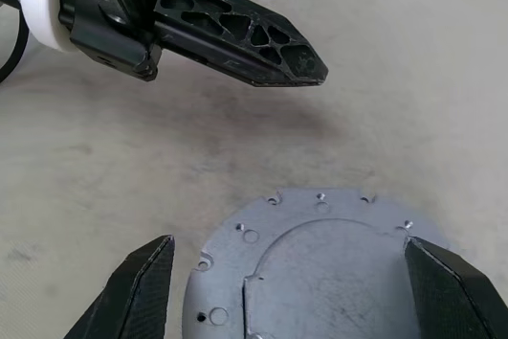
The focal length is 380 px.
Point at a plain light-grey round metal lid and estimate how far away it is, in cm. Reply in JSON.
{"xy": [300, 327], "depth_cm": 9.2}
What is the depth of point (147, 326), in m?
0.079
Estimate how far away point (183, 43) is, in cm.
16.1
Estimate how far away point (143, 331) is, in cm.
7.6
